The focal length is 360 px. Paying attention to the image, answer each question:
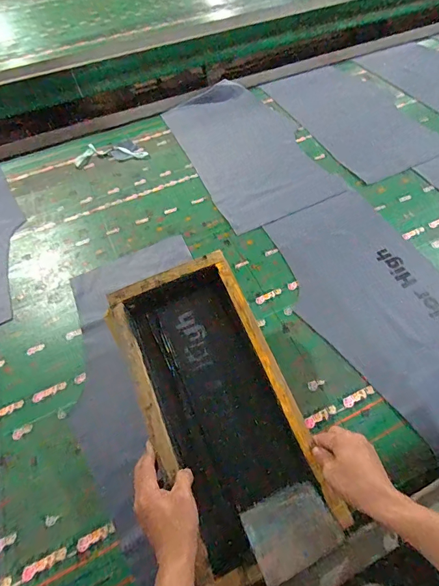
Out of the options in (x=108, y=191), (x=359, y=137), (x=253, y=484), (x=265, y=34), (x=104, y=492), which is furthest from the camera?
(x=265, y=34)

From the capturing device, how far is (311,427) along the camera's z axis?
0.617m

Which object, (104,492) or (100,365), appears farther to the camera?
(100,365)

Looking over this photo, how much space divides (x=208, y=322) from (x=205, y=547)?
316mm

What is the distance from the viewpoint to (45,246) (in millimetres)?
923

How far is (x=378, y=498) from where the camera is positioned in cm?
44.1

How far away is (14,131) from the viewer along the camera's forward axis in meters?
1.741

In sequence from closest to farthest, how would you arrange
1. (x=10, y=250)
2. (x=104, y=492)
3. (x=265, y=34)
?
(x=104, y=492) → (x=10, y=250) → (x=265, y=34)

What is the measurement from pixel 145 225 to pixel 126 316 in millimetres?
388

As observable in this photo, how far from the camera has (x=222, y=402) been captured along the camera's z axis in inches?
23.80

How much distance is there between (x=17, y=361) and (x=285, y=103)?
4.439 ft

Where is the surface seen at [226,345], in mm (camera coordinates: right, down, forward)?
(12, 89, 639)

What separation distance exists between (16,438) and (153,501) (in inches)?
12.75

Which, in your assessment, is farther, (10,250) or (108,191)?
(108,191)

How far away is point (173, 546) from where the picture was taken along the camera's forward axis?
1.468 ft

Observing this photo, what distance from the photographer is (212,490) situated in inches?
21.22

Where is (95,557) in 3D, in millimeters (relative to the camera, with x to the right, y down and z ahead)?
(-177, 378, 560)

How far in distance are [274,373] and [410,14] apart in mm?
1996

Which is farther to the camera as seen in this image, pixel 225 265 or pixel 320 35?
pixel 320 35

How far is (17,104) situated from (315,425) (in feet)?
6.242

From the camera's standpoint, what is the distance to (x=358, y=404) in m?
0.632

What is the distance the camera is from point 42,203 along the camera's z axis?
3.345 ft

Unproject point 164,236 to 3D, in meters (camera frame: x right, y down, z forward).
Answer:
(-0.136, -0.142, 0.902)
